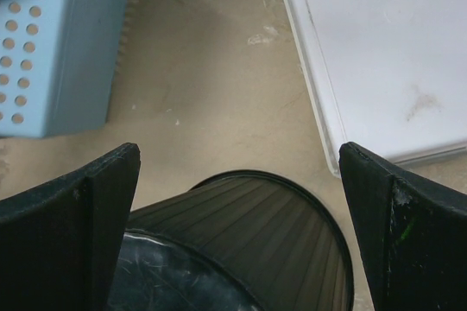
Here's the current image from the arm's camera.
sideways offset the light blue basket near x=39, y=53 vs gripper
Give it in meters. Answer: 0.166 left
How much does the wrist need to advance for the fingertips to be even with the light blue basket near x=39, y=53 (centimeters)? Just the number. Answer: 13.2
